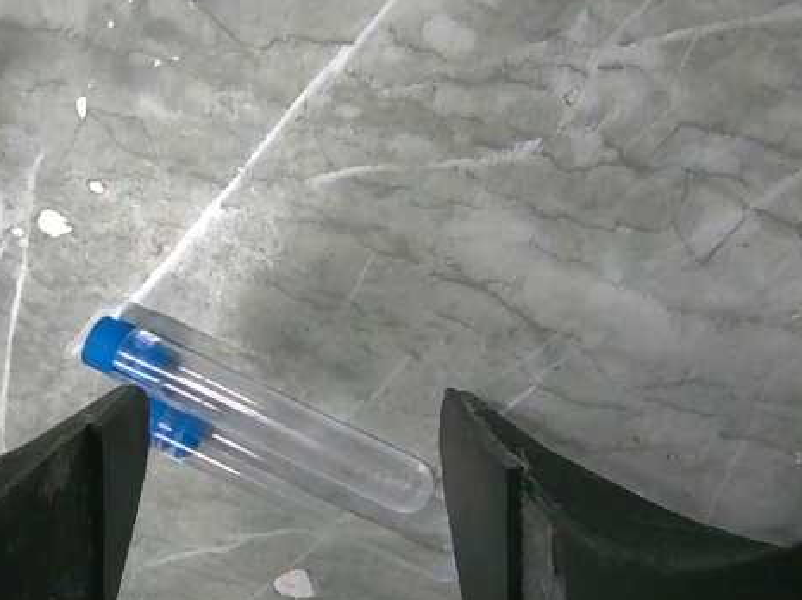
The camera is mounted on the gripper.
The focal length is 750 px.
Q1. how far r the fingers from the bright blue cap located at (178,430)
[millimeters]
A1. 37 mm

